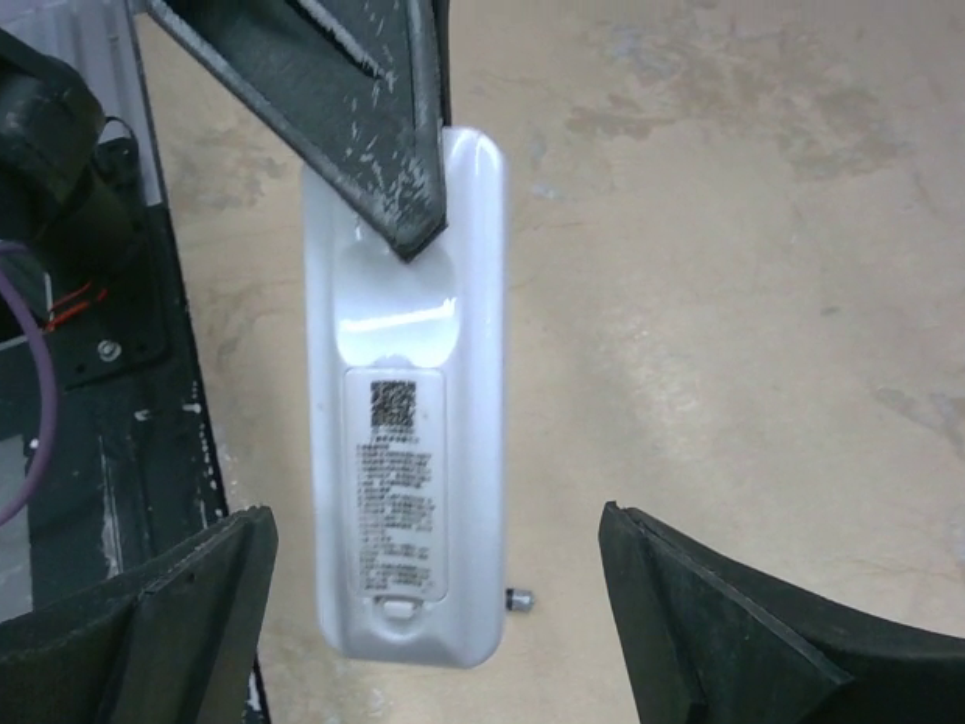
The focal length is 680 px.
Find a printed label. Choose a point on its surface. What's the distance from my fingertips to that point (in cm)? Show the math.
Where the fingertips would meet: pixel (438, 503), depth: about 14.8 cm
Printed label: pixel (394, 397), depth: about 15.3 cm
Forward = object depth - fingertip depth = 15.3 - 14.8 = 0.5 cm
Right of the fingertips: about -1.0 cm
Down from the fingertips: about -2.3 cm
Total distance = sqrt(forward^2 + right^2 + down^2) = sqrt(0.5^2 + (-1.0)^2 + (-2.3)^2) = 2.6 cm
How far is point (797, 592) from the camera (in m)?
0.089
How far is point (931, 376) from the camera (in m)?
0.373
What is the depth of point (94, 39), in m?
0.566
